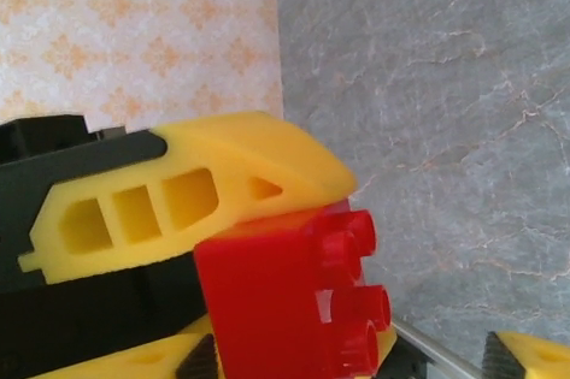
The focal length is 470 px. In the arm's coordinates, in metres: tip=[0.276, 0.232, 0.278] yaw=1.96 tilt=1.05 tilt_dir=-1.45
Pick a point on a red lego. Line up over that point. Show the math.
Red lego: pixel (297, 317)
Spot straight below the gripper: (350, 352)
Error right in the picture ≈ 0.009 m (measured in the arm's xy plane; from this camera angle, the point appears left of the landing spot)
Error up in the picture ≈ 0.016 m
Picture right, in the arm's axes = (cos(yaw), sin(yaw)) = (cos(1.96), sin(1.96)) = (-0.379, 0.925)
Picture up, in the arm's axes = (-sin(yaw), cos(yaw)) = (-0.925, -0.379)
Move = error right × picture right + error up × picture up = 0.009 × (-0.379, 0.925) + 0.016 × (-0.925, -0.379) = (-0.018, 0.002) m
New position = tip + move = (0.276, 0.232) + (-0.018, 0.002) = (0.258, 0.234) m
Distance to move = √((-0.018)² + 0.002²) = 0.018 m
Already lined up (within 0.02 m)? 0.018 < 0.02, so yes
